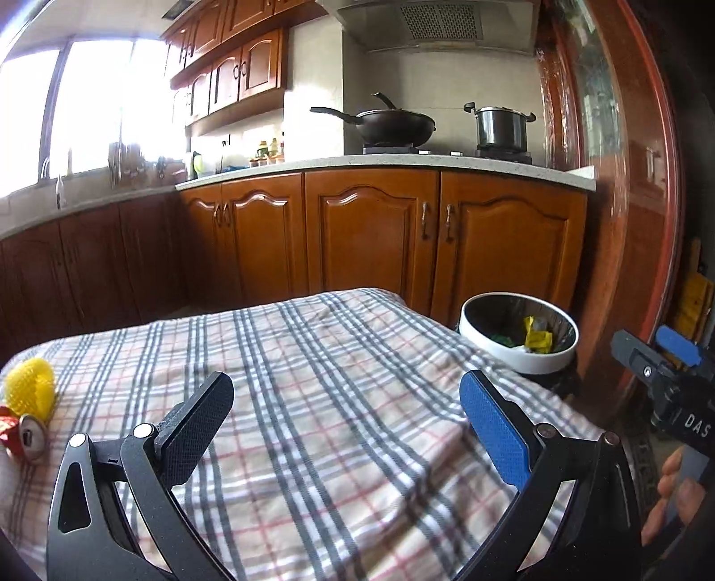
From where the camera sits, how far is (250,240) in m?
1.097

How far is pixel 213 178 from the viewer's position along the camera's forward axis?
3.556 ft

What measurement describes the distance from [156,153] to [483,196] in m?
1.887

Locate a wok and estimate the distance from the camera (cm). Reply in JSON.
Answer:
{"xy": [393, 125], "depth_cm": 84.7}

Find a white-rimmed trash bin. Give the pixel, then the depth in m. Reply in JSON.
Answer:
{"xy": [518, 352], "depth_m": 0.287}

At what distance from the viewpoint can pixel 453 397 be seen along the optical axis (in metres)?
0.263

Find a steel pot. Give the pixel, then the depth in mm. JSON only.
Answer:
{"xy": [500, 127], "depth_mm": 714}

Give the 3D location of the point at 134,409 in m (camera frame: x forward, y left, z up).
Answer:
(0.222, 0.234, -0.128)

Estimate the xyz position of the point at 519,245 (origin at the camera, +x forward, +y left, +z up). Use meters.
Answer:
(0.655, -0.490, 0.137)

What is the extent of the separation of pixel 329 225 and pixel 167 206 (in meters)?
1.004

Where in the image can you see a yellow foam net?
(31, 393)

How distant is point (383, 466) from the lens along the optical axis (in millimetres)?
189

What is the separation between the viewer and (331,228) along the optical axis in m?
0.912

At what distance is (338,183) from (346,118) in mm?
299

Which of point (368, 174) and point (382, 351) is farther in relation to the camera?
point (368, 174)

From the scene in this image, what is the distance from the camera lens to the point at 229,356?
0.340m

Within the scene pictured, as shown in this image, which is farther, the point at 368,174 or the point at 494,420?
the point at 368,174

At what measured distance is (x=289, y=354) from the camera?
1.135 feet

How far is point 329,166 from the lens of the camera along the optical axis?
0.824 metres

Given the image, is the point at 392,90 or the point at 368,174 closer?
the point at 368,174

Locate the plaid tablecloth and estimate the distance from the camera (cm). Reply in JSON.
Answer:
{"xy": [339, 402], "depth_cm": 26.7}

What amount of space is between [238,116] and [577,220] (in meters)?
1.924

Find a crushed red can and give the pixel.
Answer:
(24,439)
